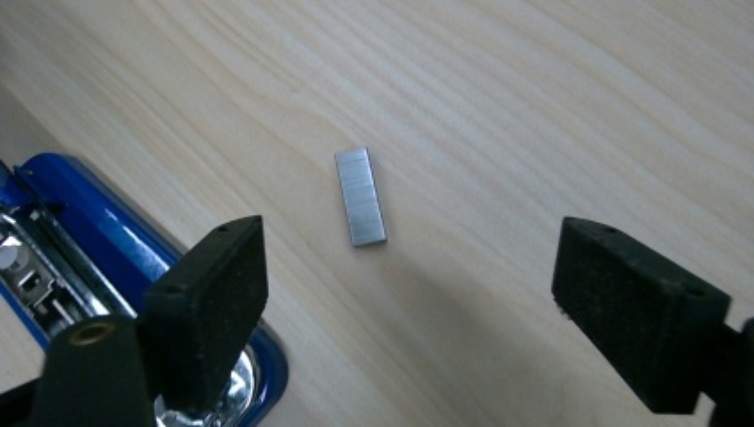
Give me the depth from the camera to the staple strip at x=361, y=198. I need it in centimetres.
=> Estimated at 14.3cm.
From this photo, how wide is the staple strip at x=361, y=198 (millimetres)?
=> Approximately 12mm.
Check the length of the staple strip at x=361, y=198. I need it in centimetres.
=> My estimate is 3.6cm.
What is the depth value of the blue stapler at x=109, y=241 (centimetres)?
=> Around 14.2cm.
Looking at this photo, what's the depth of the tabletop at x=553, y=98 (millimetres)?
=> Maybe 154mm.
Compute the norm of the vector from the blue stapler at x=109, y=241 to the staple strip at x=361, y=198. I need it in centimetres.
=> I get 9.5cm.
